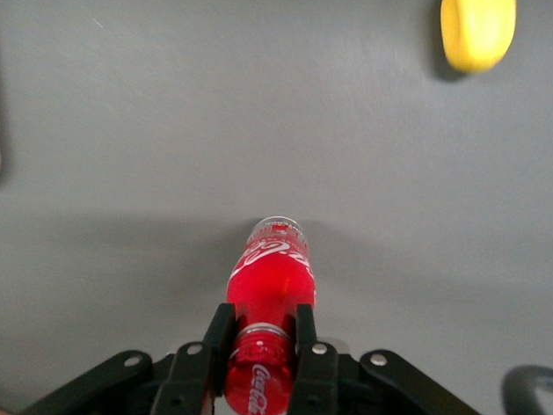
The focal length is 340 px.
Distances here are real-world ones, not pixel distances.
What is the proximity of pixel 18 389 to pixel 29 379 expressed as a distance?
0.018m

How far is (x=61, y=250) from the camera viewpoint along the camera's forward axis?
349 mm

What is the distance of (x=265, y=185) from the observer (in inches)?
13.14

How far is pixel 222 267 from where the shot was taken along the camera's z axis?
1.145 ft

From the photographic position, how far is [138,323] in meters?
0.361

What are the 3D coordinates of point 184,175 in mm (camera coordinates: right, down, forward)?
(-91, -31, 334)

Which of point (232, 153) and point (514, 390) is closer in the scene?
point (232, 153)

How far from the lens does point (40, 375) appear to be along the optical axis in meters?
0.374

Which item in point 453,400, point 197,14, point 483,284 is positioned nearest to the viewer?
point 453,400

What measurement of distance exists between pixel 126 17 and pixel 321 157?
222mm

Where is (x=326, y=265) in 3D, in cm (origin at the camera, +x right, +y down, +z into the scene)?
(5.1, 5.9, 34.7)

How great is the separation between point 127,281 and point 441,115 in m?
0.356

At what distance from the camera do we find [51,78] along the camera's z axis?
32.0 cm

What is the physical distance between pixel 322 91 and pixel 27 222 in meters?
0.322

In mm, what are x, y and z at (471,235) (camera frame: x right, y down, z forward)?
(199, 28, 340)

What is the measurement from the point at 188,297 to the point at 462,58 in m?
0.342

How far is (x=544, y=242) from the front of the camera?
340 mm

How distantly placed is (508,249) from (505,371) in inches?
5.51

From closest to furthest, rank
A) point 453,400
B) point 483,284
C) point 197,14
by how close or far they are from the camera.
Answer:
point 453,400 → point 197,14 → point 483,284

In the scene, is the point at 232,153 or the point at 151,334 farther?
the point at 151,334

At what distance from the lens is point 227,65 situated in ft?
1.035

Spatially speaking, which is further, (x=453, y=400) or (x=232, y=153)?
(x=232, y=153)

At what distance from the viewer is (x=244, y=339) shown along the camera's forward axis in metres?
0.125
